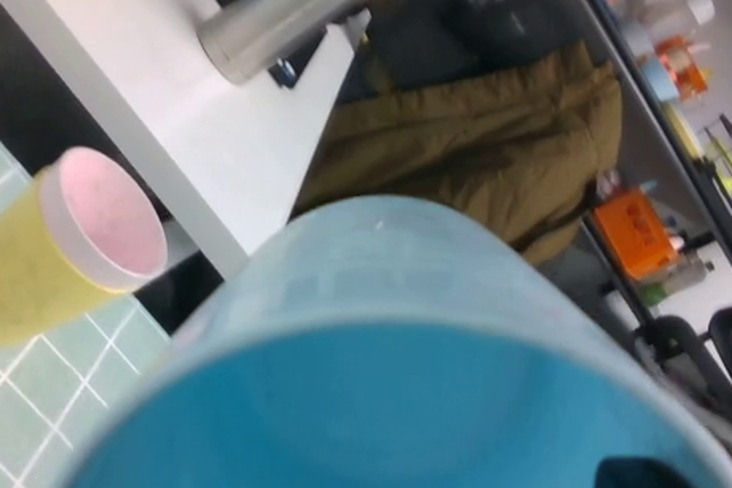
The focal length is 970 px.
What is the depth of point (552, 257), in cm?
184.0
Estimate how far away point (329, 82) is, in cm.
143.8
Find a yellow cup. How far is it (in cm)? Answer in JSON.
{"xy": [77, 241], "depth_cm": 45.9}
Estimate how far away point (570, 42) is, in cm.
179.2
